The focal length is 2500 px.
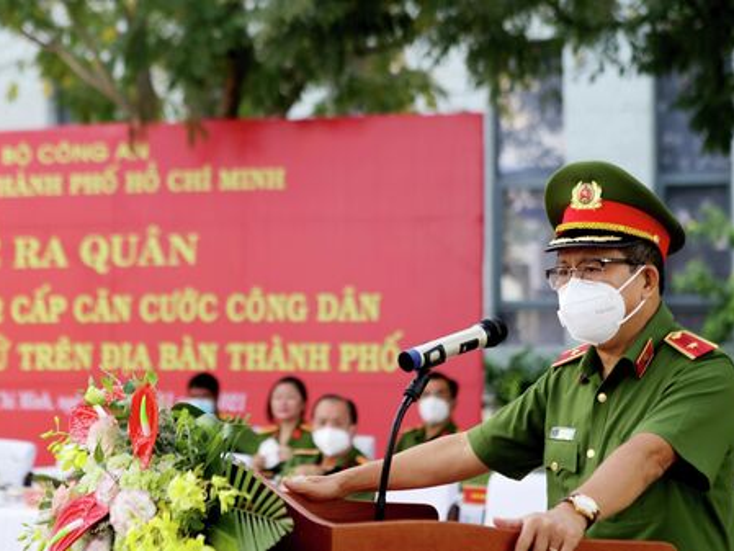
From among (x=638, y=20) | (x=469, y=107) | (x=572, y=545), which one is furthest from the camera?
(x=469, y=107)

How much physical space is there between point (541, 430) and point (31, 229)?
1110 cm

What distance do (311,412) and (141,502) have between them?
32.3 feet

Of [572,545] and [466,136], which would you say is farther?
[466,136]

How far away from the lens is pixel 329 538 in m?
3.76

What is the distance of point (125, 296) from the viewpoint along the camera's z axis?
1573 centimetres

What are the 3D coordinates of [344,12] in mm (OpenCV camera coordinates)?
(-129, -1480, 14039)

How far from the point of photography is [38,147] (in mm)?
15990

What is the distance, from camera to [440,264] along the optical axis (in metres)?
14.6

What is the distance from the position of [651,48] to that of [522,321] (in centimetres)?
1157

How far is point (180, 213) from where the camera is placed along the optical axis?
51.0ft

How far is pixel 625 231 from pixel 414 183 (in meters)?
9.92

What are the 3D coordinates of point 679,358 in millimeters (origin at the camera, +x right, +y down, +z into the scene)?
(587, 157, 4704)

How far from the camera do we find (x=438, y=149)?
14.6 metres

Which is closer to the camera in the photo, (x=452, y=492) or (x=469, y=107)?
(x=452, y=492)

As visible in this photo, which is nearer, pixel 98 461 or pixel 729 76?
pixel 98 461

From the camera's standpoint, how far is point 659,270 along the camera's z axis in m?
4.86

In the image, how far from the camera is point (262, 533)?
3.92 m

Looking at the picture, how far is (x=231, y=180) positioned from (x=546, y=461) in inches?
414

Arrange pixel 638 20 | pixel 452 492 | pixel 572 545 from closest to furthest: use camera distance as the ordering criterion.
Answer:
1. pixel 572 545
2. pixel 452 492
3. pixel 638 20

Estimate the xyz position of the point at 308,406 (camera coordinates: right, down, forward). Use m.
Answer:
(-0.36, 0.79, 15.10)

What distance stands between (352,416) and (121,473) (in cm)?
873

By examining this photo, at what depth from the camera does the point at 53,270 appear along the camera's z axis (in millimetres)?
15864
